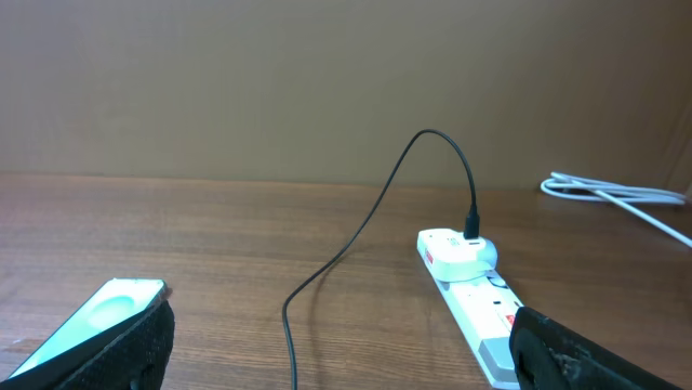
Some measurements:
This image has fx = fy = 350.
What is the current distance between the fingertips and the phone? I need it in millimetres. Just the number.
352

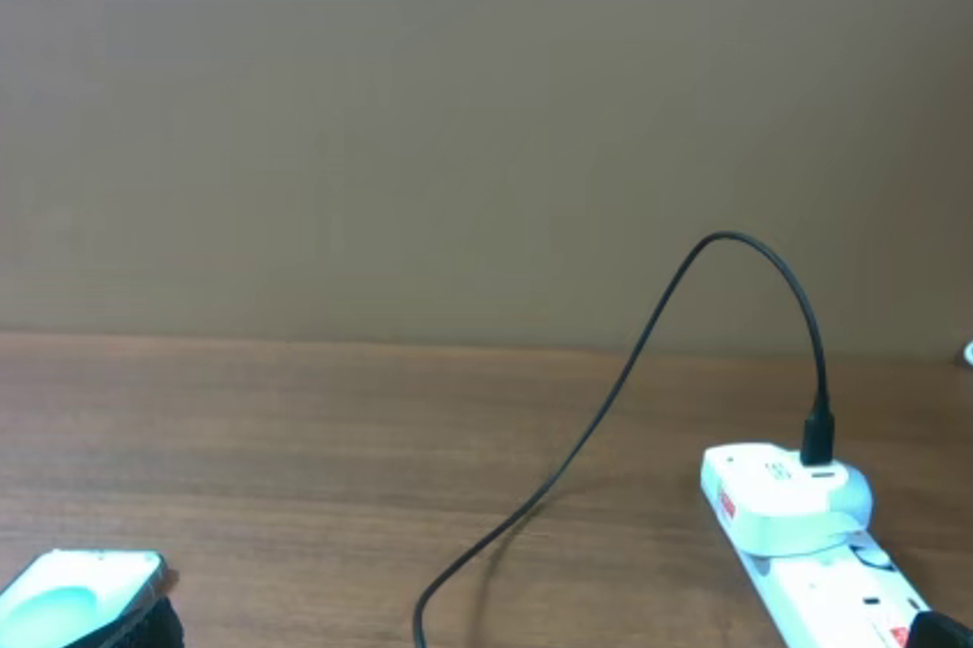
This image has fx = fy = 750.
What is the current distance between the fingertips and the phone? I need it in millimetres. Just the number.
352

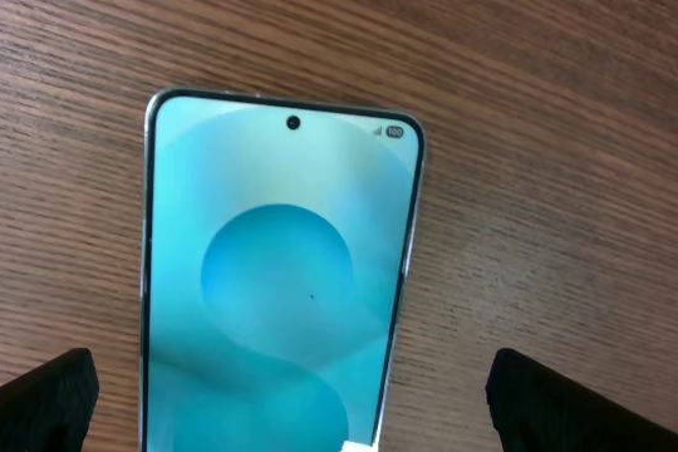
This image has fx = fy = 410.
What is the current distance between the fingertips and the phone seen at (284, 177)? I need it in millimetres. Just the number.
48

